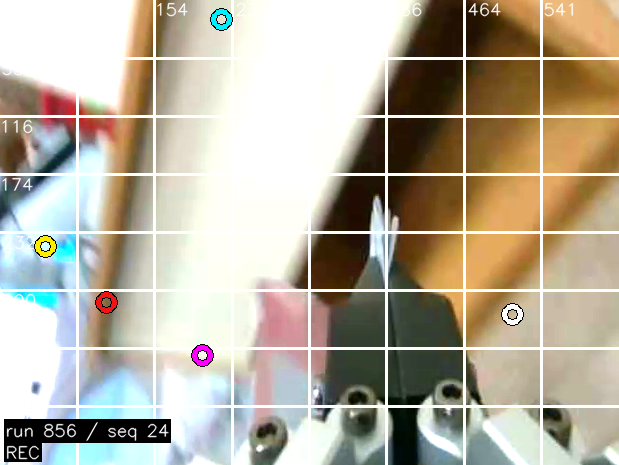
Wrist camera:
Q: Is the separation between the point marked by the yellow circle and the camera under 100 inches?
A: yes
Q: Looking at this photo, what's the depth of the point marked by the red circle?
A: ~16.2 inches
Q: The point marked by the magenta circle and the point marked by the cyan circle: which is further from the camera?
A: the point marked by the magenta circle
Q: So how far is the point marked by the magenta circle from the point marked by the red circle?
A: ~4.5 inches
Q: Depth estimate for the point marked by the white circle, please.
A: ~21.3 inches
